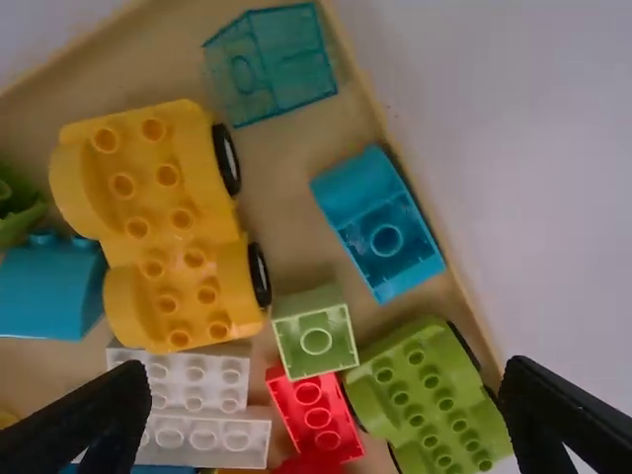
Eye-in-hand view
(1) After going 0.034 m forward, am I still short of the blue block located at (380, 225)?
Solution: Yes
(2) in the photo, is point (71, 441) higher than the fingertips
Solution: No
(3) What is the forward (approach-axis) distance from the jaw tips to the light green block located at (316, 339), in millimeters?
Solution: 63
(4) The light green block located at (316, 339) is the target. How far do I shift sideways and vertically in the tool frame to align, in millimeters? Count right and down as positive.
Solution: -4, 40
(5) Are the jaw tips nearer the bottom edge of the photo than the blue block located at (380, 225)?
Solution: Yes
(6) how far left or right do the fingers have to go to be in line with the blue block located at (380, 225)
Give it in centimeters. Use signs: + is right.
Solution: 2.2
